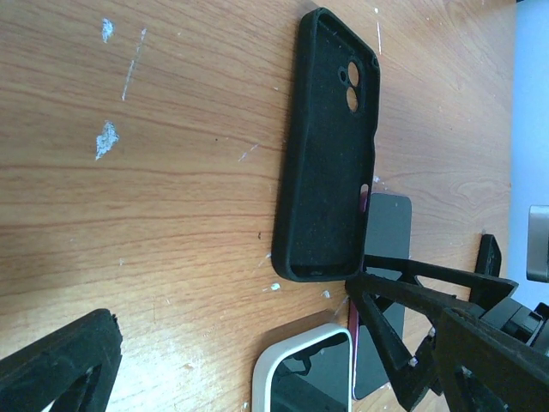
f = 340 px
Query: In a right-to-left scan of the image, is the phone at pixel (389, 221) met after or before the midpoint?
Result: before
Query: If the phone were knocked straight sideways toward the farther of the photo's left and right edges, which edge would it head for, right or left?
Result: left
